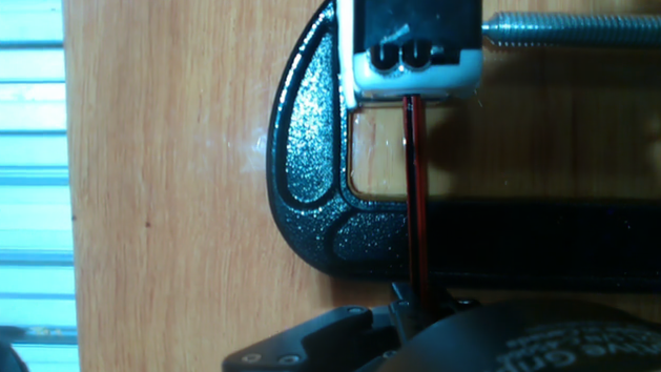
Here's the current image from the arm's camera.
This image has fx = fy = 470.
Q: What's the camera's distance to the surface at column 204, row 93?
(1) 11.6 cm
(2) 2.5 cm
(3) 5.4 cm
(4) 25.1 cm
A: (4)
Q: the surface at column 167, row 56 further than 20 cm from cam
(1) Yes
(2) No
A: (1)
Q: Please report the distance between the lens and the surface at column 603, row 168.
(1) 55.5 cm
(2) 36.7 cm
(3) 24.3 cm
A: (3)
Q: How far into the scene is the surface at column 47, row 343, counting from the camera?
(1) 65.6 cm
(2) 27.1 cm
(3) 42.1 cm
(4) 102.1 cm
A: (2)
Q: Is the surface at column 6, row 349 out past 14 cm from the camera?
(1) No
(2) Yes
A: (2)
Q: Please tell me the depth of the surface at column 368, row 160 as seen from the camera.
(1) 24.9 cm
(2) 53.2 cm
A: (1)
